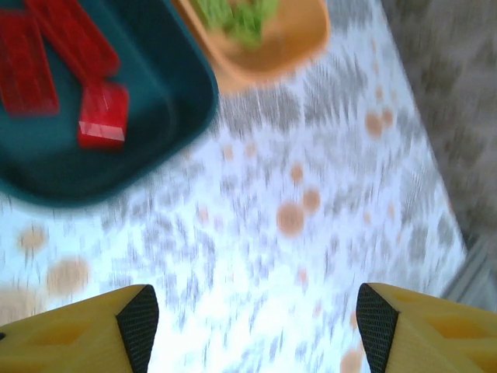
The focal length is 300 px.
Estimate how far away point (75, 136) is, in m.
0.24
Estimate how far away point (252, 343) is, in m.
0.30
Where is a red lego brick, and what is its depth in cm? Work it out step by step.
Location: (64, 22)
Edges: (54, 48), (92, 20)
Span in pixels = √((92 − 54)² + (48 − 20)²) = 47 px
Real span ≈ 3.6 cm
Depth = focal length × real span ÷ span in pixels = 300 × 3.6 ÷ 47 = 23.0 cm
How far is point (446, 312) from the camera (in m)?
0.07
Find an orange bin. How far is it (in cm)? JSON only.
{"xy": [296, 34], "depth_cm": 34.7}
